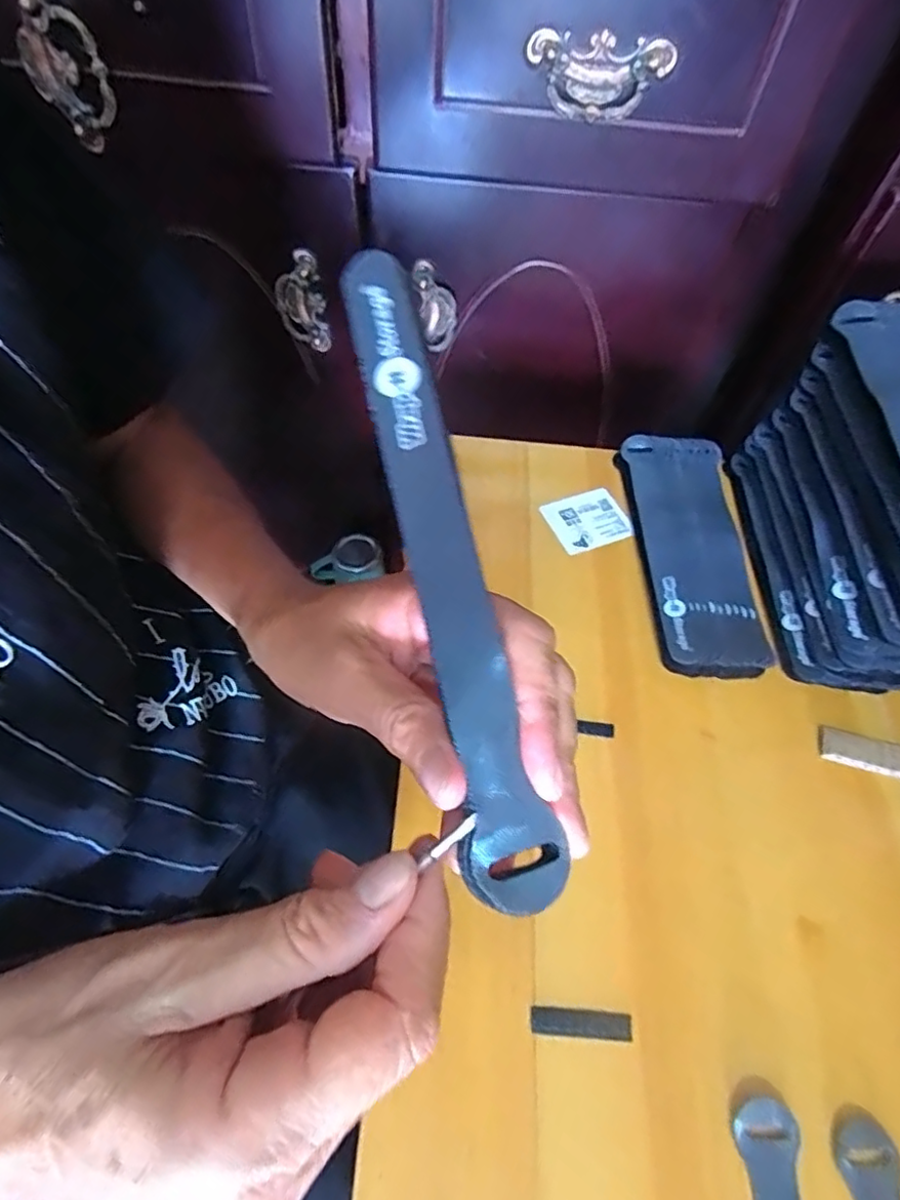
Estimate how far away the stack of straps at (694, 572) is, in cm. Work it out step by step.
Endpoints: (667, 437), (722, 678)
Actual size ≈ 17.5 cm
Size in the image = sqrt((722 - 667)^2 + (678 - 437)^2) = 247 px
Focal length ≈ 600 px
Depth = focal length * actual size / size in the image = 600 * 17.5 / 247 = 42.5 cm
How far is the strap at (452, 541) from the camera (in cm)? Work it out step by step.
Endpoints: (390, 256), (524, 917)
Actual size ≈ 19.6 cm
Size in the image = sqrt((524 - 390)^2 + (917 - 256)^2) = 674 px
Depth = focal length * actual size / size in the image = 600 * 19.6 / 674 = 17.4 cm
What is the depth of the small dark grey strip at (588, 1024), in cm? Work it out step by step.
Endpoints: (529, 1020), (632, 1028)
Actual size ≈ 4.8 cm
Size in the image = sqrt((632 - 529)^2 + (1028 - 1020)^2) = 103 px
Depth = focal length * actual size / size in the image = 600 * 4.8 / 103 = 28.0 cm
